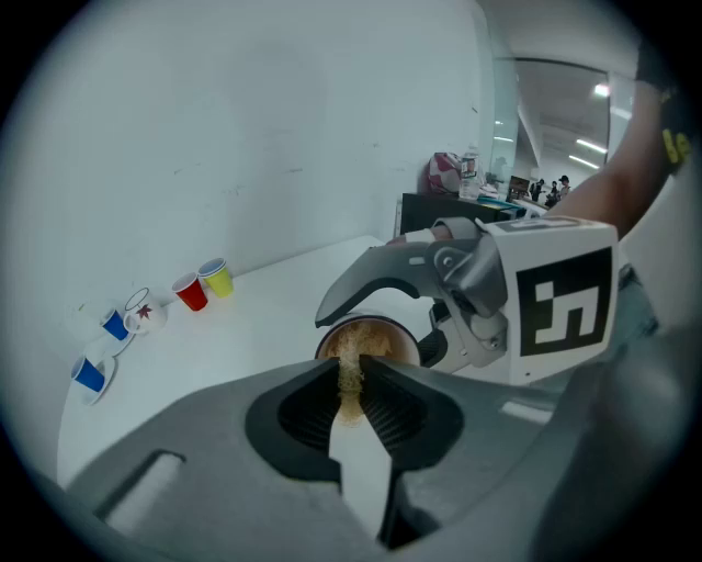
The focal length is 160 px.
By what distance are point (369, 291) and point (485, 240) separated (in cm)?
8.0

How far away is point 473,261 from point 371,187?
0.56m

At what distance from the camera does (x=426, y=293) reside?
0.10m

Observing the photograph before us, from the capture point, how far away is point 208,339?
27.0 cm

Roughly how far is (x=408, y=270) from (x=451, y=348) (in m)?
0.07

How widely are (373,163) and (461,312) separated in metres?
0.57

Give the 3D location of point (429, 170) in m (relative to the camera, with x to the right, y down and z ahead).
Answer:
(0.361, -0.496, 0.634)

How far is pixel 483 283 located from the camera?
0.07 m

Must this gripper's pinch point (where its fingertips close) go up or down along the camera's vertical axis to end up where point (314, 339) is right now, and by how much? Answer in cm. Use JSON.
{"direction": "down", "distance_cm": 5.4}

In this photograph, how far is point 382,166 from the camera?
514mm

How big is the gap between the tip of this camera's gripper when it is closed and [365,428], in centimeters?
15.3

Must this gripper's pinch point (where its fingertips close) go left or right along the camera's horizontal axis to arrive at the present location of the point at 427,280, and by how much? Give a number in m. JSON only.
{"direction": "right", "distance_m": 0.042}

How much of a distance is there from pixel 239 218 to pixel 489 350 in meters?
0.53

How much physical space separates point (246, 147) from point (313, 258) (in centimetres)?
34.9

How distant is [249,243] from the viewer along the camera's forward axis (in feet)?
1.38

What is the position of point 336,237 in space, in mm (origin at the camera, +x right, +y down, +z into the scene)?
(-50, -146, 568)

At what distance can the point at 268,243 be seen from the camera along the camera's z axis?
450mm

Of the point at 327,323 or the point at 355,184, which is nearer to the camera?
the point at 327,323

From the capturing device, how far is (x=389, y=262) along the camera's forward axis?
10.6 centimetres

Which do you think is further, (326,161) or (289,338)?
(326,161)

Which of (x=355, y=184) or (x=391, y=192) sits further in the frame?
(x=391, y=192)

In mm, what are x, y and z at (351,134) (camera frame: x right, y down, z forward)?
(4, -435, 403)

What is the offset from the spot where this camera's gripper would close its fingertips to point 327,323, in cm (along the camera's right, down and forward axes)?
(-2.7, -1.7, 2.4)

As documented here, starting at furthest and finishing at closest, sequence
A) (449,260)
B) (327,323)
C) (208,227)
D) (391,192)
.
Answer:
1. (391,192)
2. (208,227)
3. (327,323)
4. (449,260)

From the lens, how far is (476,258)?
0.07m

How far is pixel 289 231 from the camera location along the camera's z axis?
467mm

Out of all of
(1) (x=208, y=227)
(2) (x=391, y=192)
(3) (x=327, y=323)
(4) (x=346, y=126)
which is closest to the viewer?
(3) (x=327, y=323)
